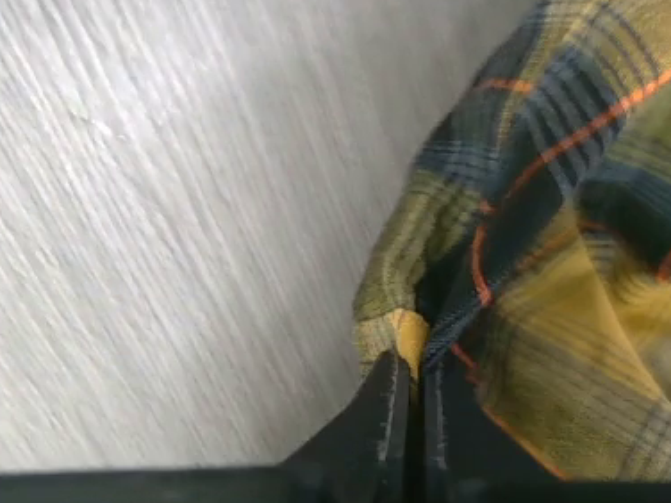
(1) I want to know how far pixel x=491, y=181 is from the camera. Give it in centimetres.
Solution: around 14 cm
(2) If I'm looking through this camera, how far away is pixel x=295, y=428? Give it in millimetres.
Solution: around 252 mm
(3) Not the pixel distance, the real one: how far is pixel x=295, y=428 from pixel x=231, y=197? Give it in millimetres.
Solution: around 87 mm
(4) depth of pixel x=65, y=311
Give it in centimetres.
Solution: around 23 cm
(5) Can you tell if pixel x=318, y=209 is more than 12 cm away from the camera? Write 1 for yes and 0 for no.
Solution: 1
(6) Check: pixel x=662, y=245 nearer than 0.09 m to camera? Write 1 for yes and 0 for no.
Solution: 0
